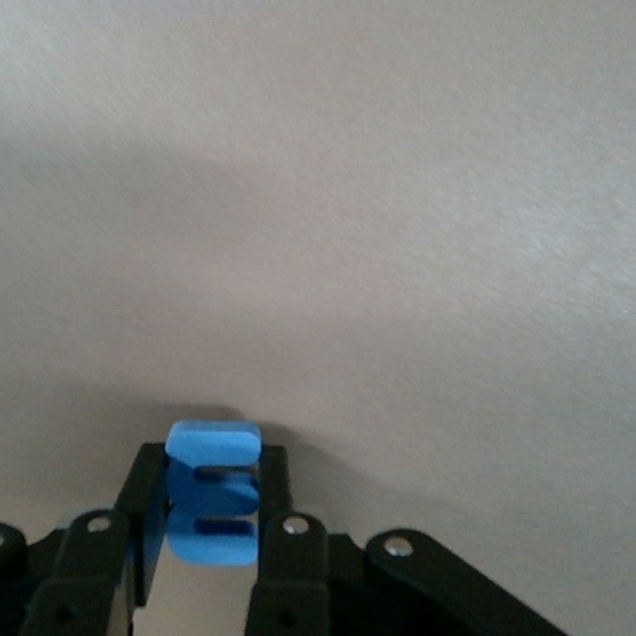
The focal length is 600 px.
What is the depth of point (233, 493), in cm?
14.8
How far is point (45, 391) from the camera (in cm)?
17.1
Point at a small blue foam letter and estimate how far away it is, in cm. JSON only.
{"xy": [210, 455], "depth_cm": 14.7}
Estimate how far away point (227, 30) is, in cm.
15.8
